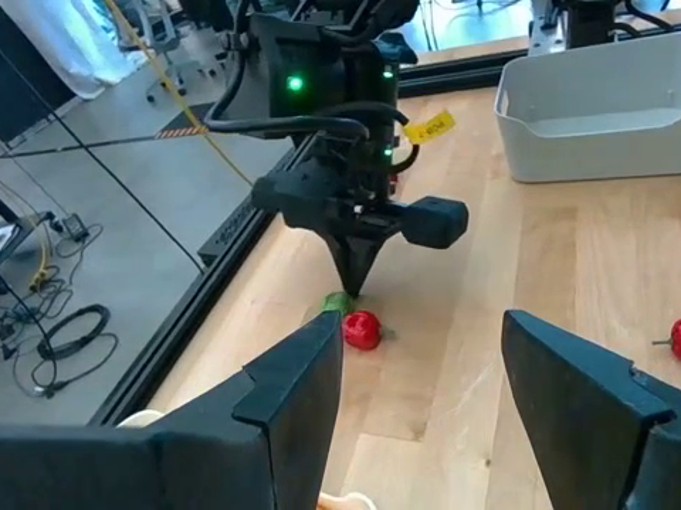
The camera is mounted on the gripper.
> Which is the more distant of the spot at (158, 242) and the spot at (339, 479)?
the spot at (158, 242)
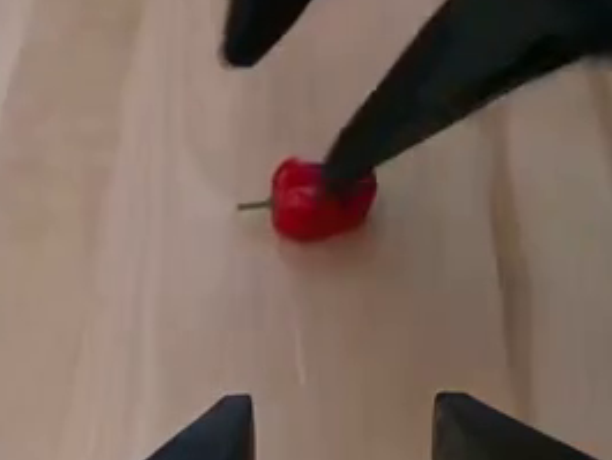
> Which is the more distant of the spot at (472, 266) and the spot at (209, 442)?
the spot at (472, 266)
